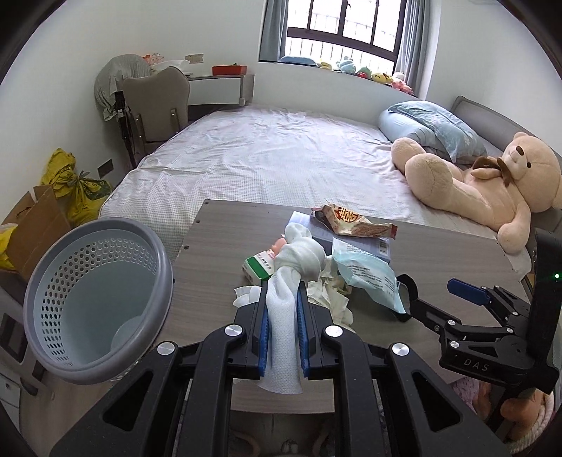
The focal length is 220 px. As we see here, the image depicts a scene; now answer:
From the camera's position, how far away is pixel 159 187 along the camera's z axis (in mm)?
540

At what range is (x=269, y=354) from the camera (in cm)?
8.9

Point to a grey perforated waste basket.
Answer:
(95, 302)

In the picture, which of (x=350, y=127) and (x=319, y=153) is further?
(x=350, y=127)

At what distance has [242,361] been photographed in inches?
2.62

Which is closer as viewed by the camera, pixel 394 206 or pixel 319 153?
pixel 394 206

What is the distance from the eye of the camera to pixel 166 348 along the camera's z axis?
0.207 ft

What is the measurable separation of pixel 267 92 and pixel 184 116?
0.777 metres

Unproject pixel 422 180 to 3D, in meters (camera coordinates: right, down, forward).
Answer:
(0.469, -0.197, 0.593)

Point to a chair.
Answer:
[155, 102]

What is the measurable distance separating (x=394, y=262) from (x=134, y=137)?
161.9 cm

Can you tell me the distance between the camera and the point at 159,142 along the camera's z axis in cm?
112.0

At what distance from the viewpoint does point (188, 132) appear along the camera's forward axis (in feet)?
2.937

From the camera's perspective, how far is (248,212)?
0.353 meters

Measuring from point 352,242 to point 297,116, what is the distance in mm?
1313

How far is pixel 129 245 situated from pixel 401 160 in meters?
0.990

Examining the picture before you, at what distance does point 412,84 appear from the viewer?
1.335 meters

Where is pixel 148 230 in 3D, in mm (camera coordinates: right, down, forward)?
(-193, -13, 271)

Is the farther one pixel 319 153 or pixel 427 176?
pixel 319 153

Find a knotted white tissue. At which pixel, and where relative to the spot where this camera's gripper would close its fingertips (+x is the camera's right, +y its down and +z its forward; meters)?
(299, 257), offset (0.010, -0.025, -0.013)

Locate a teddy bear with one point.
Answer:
[485, 186]
